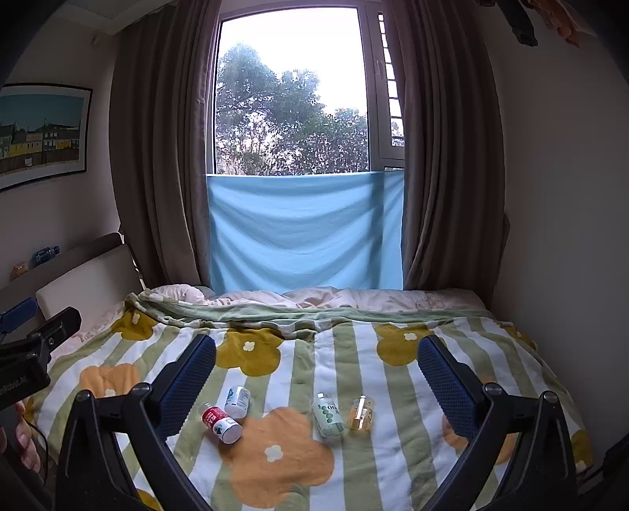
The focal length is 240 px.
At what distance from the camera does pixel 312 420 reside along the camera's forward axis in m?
0.536

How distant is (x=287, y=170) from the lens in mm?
1204

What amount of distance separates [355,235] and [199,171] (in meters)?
0.883

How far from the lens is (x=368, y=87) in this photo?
3.124 ft

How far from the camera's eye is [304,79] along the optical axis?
1002mm

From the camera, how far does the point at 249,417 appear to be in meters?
0.538

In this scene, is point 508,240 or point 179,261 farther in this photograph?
point 179,261

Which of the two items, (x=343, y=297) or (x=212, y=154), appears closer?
(x=343, y=297)

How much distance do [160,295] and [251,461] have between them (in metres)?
0.782

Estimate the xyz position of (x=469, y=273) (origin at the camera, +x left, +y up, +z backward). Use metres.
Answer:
(-0.839, -0.034, -1.110)

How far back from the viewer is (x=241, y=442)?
46.0cm

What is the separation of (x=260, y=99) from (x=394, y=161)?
79.6 cm

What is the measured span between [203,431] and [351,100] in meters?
1.499

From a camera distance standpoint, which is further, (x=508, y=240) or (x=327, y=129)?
(x=327, y=129)

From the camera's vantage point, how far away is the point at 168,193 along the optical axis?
3.340ft

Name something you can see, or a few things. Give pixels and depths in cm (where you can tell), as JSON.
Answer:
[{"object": "sky-blue cloth", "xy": [305, 232], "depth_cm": 126.2}, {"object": "clear cup", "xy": [361, 413]}, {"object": "blanket", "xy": [354, 393], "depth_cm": 60.7}]

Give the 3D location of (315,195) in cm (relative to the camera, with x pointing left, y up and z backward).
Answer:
(-1.2, 36.3, -119.9)

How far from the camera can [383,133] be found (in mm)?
1051
